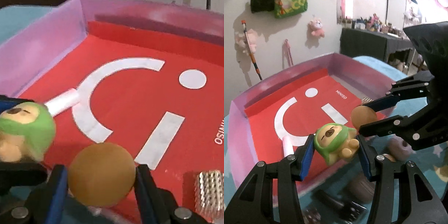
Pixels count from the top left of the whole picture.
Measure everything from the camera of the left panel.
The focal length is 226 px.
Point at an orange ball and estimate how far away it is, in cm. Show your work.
Location: (102, 175)
Endpoints: (101, 142), (103, 207)
Span in pixels = √((103 - 101)² + (207 - 142)²) = 65 px
Actual span ≈ 3.5 cm
Depth = focal length × actual span / span in pixels = 226 × 3.5 / 65 = 12.2 cm
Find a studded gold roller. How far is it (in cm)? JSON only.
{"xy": [212, 195], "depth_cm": 13.4}
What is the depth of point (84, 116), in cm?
23.8
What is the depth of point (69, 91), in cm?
24.4
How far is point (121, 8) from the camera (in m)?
0.285
